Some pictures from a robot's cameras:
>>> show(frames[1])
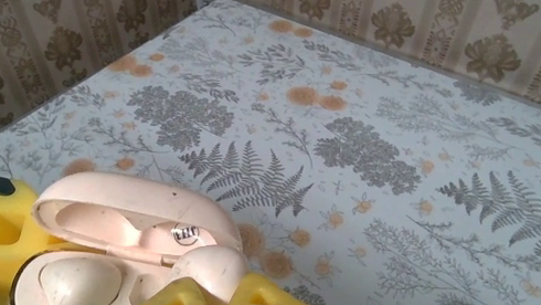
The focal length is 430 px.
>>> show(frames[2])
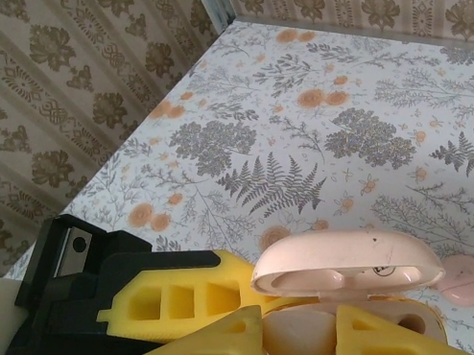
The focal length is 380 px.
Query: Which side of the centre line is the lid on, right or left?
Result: Right
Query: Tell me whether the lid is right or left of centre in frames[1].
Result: Left
